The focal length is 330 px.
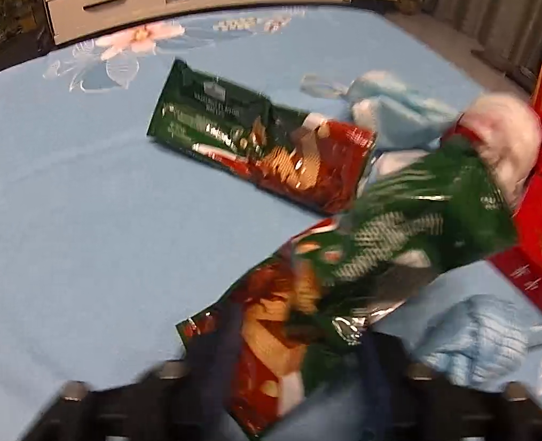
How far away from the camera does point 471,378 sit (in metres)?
0.10

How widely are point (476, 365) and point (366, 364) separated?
5.0 cm

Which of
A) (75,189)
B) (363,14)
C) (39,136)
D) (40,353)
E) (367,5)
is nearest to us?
(40,353)

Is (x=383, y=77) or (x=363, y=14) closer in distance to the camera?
(x=383, y=77)

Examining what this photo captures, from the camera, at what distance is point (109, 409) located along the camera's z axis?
6.4cm

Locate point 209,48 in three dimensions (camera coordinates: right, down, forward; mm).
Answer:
(-65, -176, 302)

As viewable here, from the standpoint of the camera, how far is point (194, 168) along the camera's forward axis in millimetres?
191

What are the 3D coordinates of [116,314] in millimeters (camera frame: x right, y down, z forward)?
(-71, 42, 134)

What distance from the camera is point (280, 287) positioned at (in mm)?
100

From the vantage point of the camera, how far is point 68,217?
16.7 centimetres

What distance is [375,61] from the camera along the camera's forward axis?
30.1 cm

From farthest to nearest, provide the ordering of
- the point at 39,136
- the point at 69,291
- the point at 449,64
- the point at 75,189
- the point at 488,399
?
the point at 449,64
the point at 39,136
the point at 75,189
the point at 69,291
the point at 488,399

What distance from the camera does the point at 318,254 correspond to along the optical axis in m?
0.10

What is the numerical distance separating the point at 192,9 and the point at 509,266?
175.9cm

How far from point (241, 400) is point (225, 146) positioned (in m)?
0.14

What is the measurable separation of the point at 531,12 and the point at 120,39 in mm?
2316

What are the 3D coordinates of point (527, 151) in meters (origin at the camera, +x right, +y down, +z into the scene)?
(0.146, -0.041, 0.142)

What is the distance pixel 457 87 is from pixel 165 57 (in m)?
0.30

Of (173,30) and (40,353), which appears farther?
(173,30)

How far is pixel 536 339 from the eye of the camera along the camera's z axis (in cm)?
12.4

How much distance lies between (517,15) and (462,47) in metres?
0.53

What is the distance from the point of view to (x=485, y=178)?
3.15 inches

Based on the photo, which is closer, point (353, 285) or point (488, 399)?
point (488, 399)
